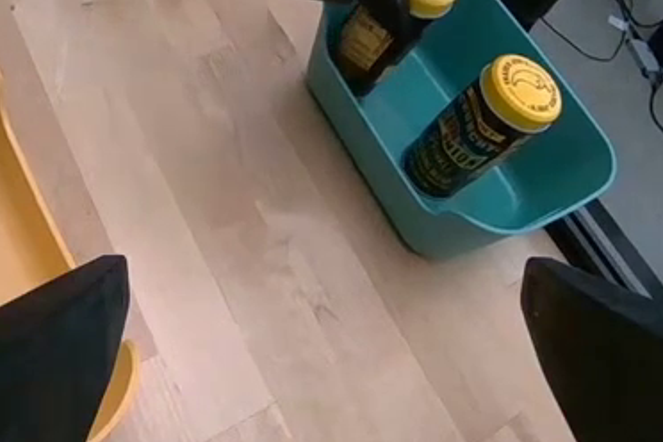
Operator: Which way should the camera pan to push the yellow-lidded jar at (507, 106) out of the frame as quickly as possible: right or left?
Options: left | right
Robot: left
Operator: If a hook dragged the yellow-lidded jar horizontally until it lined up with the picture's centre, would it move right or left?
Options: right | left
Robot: left
